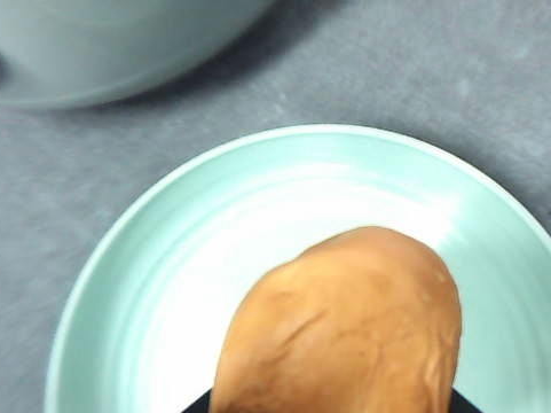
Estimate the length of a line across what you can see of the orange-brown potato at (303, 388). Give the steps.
Actual size ≈ 4.2 cm
Edges: (213, 388), (450, 388)
Size in the image = 450 - 213 = 237 px
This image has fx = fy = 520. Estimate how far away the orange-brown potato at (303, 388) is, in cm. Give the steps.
Distance from the camera = focal length × actual size / size in the image = 520 × 4.2 / 237 = 9.2 cm
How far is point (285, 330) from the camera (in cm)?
8.6
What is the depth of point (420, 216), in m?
0.203
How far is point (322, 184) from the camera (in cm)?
20.9
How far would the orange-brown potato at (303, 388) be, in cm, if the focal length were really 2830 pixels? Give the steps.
Distance from the camera = focal length × actual size / size in the image = 2830 × 4.2 / 237 = 50.2 cm
